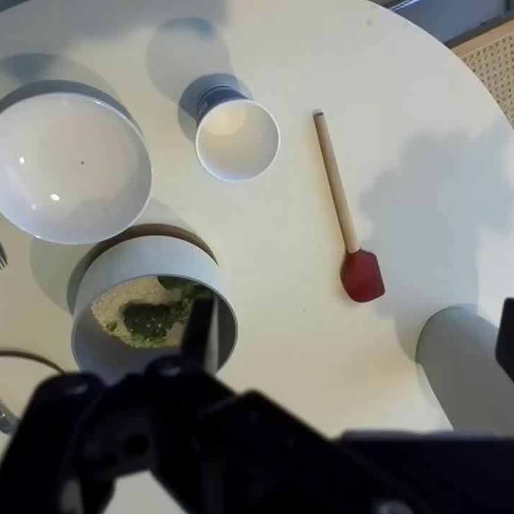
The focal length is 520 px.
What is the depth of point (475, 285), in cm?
89.0
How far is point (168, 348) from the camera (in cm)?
76.0
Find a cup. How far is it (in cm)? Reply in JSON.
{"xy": [236, 140], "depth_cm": 63.5}
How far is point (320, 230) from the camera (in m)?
0.757
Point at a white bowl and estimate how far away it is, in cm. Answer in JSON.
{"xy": [65, 155], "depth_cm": 60.7}
